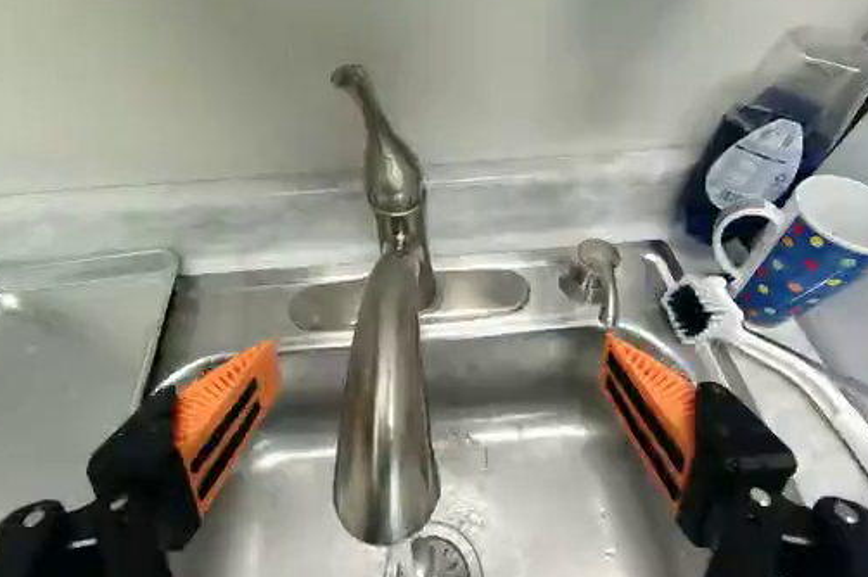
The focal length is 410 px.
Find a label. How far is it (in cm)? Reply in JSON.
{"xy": [758, 168], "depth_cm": 37.9}
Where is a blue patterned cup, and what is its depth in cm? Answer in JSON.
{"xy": [839, 227], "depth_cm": 34.1}
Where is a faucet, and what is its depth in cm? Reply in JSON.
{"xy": [386, 469], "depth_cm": 18.3}
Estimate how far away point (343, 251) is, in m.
0.503
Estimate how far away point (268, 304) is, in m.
0.462
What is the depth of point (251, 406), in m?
0.160
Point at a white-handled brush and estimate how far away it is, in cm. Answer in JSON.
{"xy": [701, 310], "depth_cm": 39.8}
